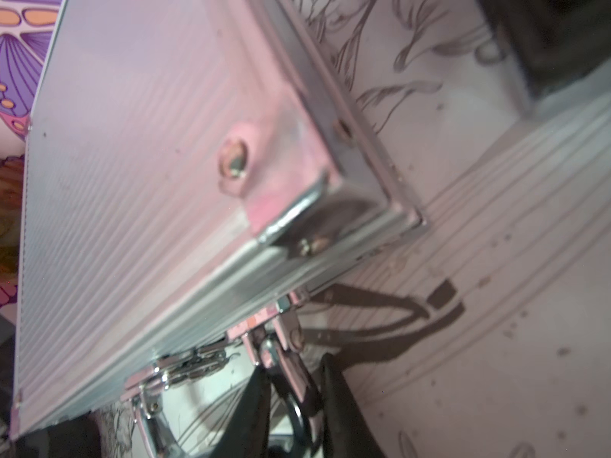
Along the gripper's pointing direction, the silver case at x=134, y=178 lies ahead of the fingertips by 1.2 cm.
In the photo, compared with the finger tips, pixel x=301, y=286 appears higher.
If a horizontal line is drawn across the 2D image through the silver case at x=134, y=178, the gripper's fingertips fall below it.
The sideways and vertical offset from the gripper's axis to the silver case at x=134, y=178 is 4.9 cm to the left and 6.5 cm up.
